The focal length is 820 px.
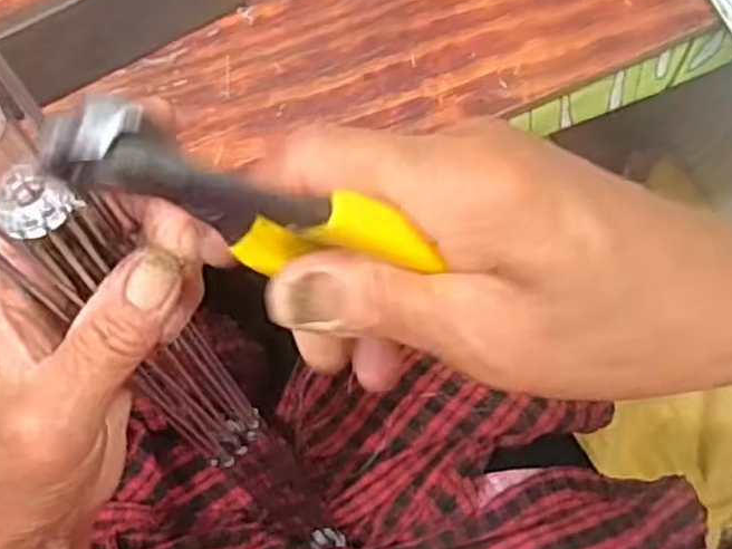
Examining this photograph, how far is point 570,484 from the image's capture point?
0.510 meters

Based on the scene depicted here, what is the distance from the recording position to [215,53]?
0.407 m

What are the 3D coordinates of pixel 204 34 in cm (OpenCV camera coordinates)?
(-8.3, -12.3, 40.9)

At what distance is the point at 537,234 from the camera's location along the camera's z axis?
201mm

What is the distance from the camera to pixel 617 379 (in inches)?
8.14

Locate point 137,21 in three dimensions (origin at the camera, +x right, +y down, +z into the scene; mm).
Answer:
(-115, -127, 400)

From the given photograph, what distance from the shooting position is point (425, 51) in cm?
41.4

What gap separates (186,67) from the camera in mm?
403

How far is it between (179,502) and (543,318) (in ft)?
1.168

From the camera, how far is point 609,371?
0.206m

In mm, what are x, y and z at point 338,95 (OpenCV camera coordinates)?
(-15, -90, 405)

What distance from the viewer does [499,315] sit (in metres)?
0.206

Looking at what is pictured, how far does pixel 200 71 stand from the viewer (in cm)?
40.4
